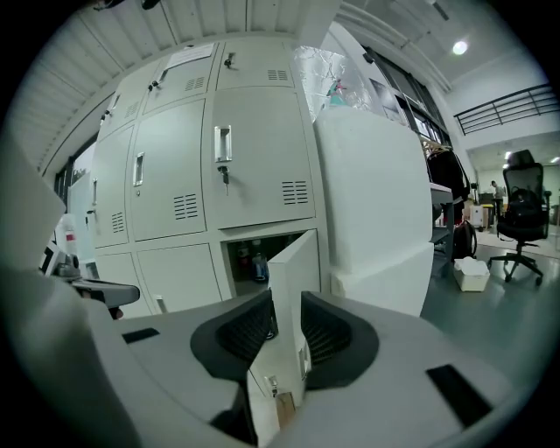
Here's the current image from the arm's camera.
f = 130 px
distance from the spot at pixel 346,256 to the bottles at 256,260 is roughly 32.2 cm
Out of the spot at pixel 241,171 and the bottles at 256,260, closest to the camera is the spot at pixel 241,171.
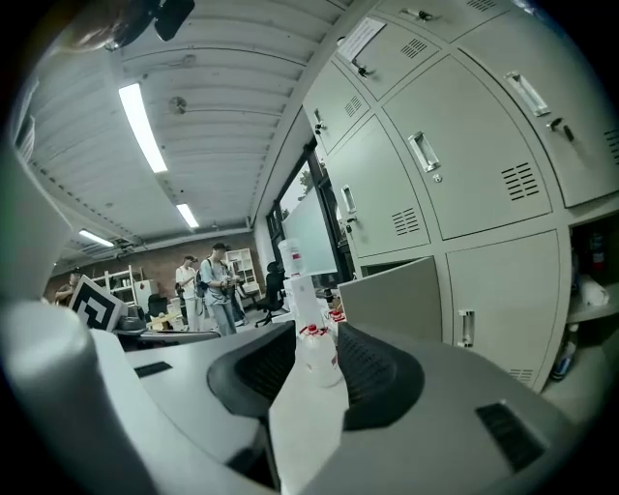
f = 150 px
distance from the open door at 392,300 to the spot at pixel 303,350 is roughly 104.1 cm
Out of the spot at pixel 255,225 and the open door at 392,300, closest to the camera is the open door at 392,300.
